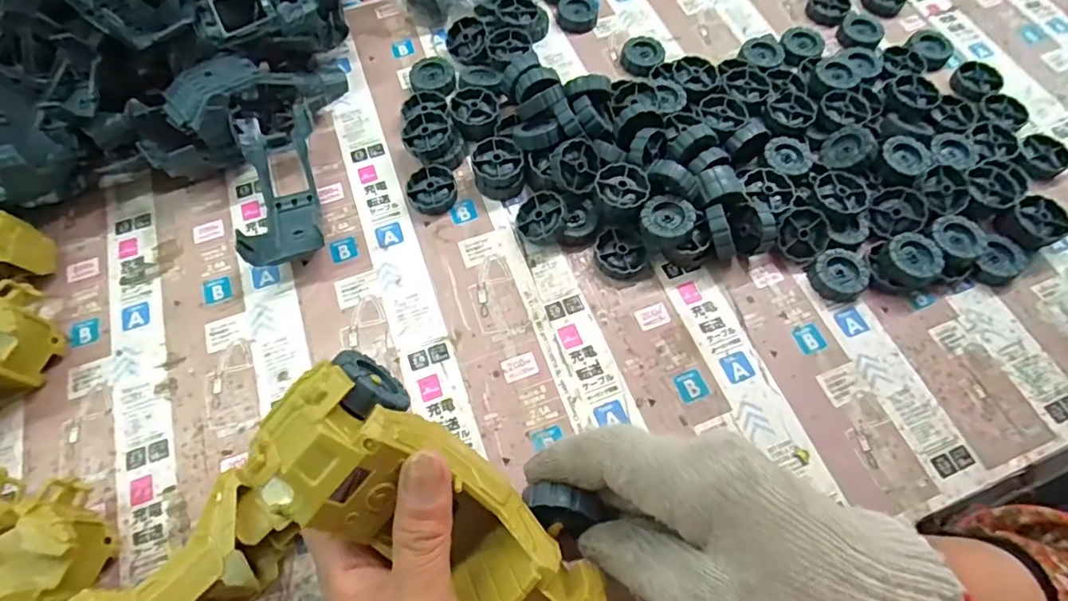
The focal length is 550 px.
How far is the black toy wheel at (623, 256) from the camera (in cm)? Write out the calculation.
Edges: (593, 252), (647, 252)
Real size ≈ 4.0 cm
Size in the image = 647 − 593 = 54 px
Distance = focal length × real size ÷ size in the image = 550 × 4.0 ÷ 54 = 40.7 cm
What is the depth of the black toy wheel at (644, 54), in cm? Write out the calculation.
Edges: (619, 56), (665, 56)
Real size ≈ 4.2 cm
Size in the image = 665 − 619 = 46 px
Distance = focal length × real size ÷ size in the image = 550 × 4.2 ÷ 46 = 50.2 cm
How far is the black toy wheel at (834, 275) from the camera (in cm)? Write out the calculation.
Edges: (806, 274), (870, 274)
Real size ≈ 4.7 cm
Size in the image = 870 − 806 = 64 px
Distance = focal length × real size ÷ size in the image = 550 × 4.7 ÷ 64 = 40.4 cm
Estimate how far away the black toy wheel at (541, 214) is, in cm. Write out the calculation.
Edges: (541, 190), (541, 244)
Real size ≈ 4.0 cm
Size in the image = 244 − 190 = 54 px
Distance = focal length × real size ÷ size in the image = 550 × 4.0 ÷ 54 = 40.7 cm
